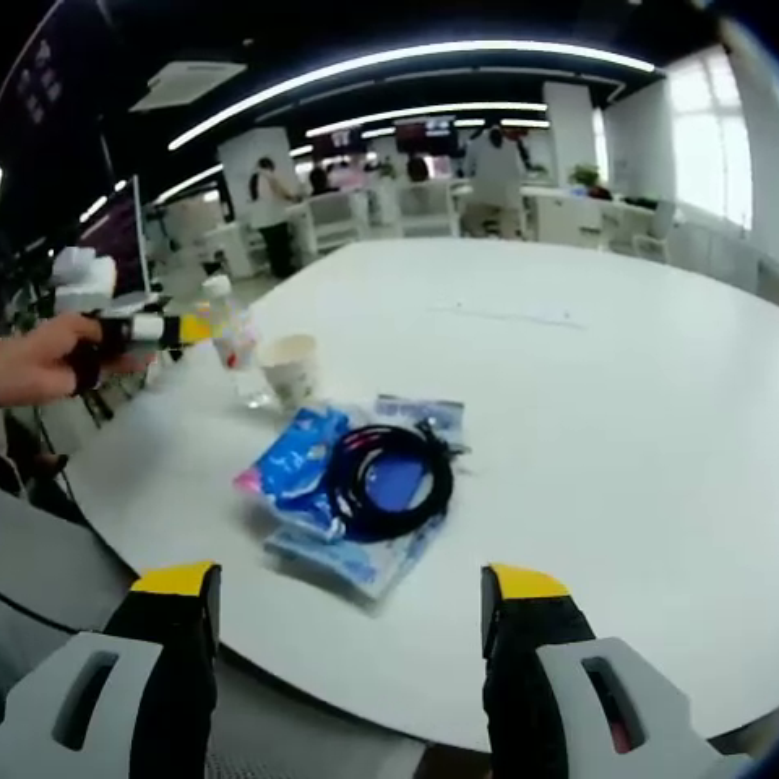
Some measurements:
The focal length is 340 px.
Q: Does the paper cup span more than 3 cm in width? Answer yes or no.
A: Yes.
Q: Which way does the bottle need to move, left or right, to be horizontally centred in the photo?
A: Right.
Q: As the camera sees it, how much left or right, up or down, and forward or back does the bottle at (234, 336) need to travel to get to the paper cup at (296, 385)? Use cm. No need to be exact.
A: Right by 8 cm, down by 6 cm and back by 1 cm.
